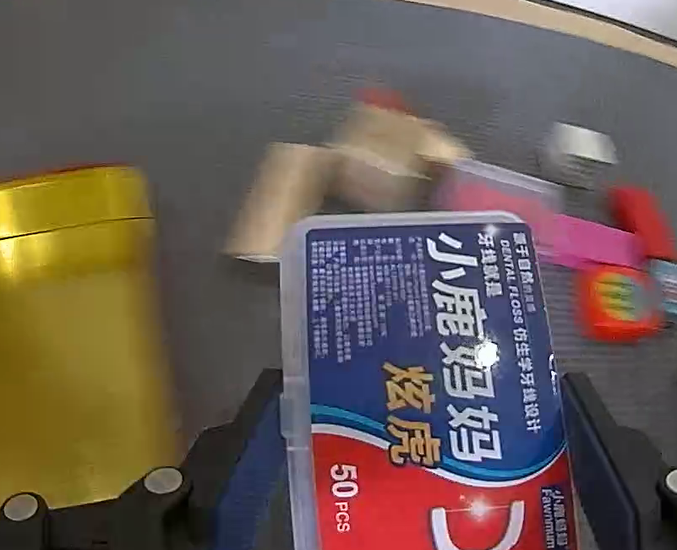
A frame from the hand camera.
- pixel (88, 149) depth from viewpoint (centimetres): 30.1
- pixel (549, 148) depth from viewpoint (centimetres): 33.8
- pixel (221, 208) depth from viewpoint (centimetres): 29.1
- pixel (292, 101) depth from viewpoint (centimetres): 33.8
